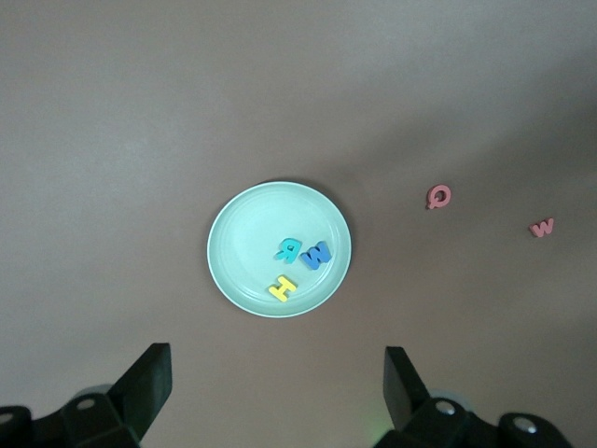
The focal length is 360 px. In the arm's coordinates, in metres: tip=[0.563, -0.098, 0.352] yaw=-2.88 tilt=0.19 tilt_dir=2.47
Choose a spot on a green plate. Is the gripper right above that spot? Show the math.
Green plate: at (272, 212)
Where the gripper would land: (265, 213)
Offset right in the picture ≈ 0.010 m
Offset up in the picture ≈ 0.002 m
Picture right, in the arm's axes = (cos(yaw), sin(yaw)) = (cos(-2.88), sin(-2.88)) = (-0.966, -0.259)
Picture up, in the arm's axes = (-sin(yaw), cos(yaw)) = (0.259, -0.966)
Move = offset right × picture right + offset up × picture up = 0.010 × (-0.966, -0.259) + 0.002 × (0.259, -0.966) = (-0.009, -0.005) m
Goal = tip + move = (0.563, -0.098) + (-0.009, -0.005) = (0.554, -0.103) m
Distance to move = √((-0.009)² + (-0.005)²) = 0.010 m
Lined up (within 0.02 m)? 0.010 < 0.02, so yes
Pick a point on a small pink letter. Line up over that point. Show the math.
Small pink letter: at (438, 196)
Where the gripper would land: (265, 213)
Offset right in the picture ≈ 0.256 m
Offset up in the picture ≈ 0.015 m
Picture right, in the arm's axes = (cos(yaw), sin(yaw)) = (cos(-2.88), sin(-2.88)) = (-0.966, -0.259)
Picture up, in the arm's axes = (-sin(yaw), cos(yaw)) = (0.259, -0.966)
Move = offset right × picture right + offset up × picture up = 0.256 × (-0.966, -0.259) + 0.015 × (0.259, -0.966) = (-0.243, -0.081) m
Goal = tip + move = (0.563, -0.098) + (-0.243, -0.081) = (0.320, -0.179) m
Distance to move = √((-0.243)² + (-0.081)²) = 0.256 m
Already lined up (within 0.02 m)? 0.256 ≥ 0.02, so no
